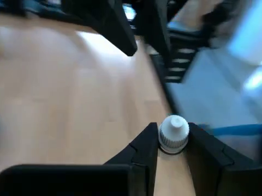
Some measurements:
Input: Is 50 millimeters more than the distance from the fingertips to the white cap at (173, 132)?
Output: Yes.
